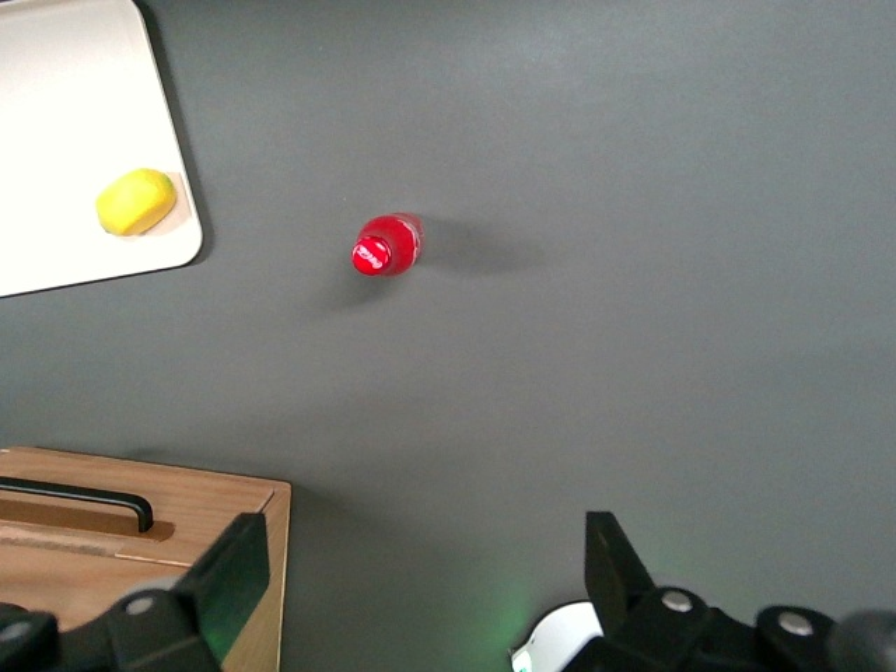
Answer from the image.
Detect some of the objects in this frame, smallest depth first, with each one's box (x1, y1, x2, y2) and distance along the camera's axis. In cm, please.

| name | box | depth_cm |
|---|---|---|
| red bottle | [351, 213, 424, 276] | 42.0 |
| wooden box | [0, 447, 291, 672] | 45.1 |
| yellow lemon | [95, 168, 176, 237] | 50.5 |
| white tray | [0, 0, 202, 297] | 52.7 |

